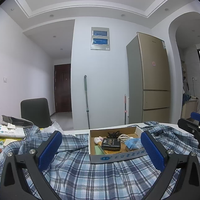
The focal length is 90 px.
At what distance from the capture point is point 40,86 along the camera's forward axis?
2620 mm

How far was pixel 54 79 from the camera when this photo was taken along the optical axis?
3835 mm

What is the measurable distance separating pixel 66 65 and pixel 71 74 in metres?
2.855

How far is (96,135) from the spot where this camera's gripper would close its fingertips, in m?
0.319

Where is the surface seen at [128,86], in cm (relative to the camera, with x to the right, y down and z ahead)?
(48.7, -24.0, 153.2)

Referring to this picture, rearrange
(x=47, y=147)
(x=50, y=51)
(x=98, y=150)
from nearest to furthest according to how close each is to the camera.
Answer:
(x=47, y=147) → (x=98, y=150) → (x=50, y=51)

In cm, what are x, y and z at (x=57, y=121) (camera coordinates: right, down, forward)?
(-144.4, 70.2, 290.7)

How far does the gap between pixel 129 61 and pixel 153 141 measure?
5.125 feet

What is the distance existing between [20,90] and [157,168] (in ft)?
7.776

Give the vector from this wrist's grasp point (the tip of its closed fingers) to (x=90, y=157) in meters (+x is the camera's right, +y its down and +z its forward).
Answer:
(-0.030, 0.131, 0.114)

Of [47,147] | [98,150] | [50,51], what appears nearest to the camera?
[47,147]

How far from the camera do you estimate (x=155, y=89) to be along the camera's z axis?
1.082 metres

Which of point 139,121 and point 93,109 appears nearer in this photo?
point 139,121

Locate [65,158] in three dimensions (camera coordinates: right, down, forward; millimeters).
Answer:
(-120, 199, 266)

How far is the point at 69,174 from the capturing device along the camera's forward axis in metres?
0.184

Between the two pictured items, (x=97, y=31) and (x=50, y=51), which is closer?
(x=97, y=31)

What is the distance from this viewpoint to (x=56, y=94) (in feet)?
12.814

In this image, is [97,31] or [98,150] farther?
[97,31]

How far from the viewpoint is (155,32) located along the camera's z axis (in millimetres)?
1445

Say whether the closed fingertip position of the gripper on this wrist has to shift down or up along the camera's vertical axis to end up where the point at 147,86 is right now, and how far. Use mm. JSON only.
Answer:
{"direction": "up", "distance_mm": 207}

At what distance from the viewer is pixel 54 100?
3.924 m

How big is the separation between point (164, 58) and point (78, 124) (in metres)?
1.714

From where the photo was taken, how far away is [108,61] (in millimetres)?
1472

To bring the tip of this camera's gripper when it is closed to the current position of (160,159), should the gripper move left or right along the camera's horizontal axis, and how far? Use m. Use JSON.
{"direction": "right", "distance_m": 0.050}

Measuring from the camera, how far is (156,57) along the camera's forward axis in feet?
3.414

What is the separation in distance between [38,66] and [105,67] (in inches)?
88.03

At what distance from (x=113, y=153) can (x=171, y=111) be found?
164.1 cm
